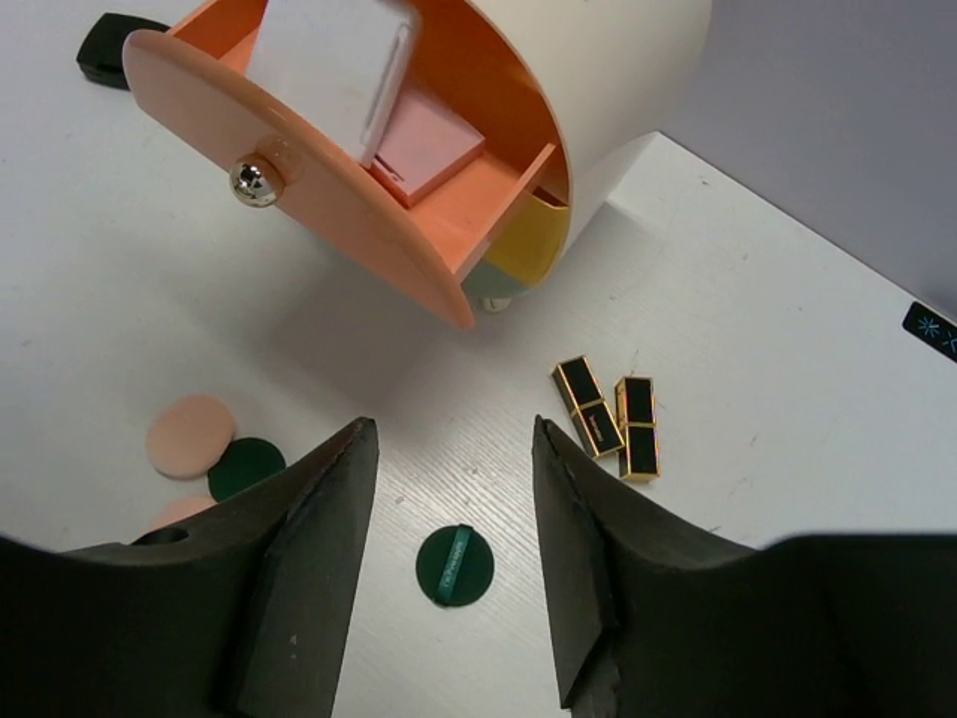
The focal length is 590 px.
Input: How far am I from the plain pink disc at pixel column 190, row 434, measured at the fingertips? Reply in plain English.
Output: It measures 12.6 inches.
Input: Relative to the hand, does the green disc at pixel column 250, row 459 fall on the left or right? Reply in plain English.
Output: Should be left.
Input: How far away does the green disc at pixel column 250, row 459 sit from the point where this was shot? Reply in plain English.
Output: Its depth is about 15.9 inches.
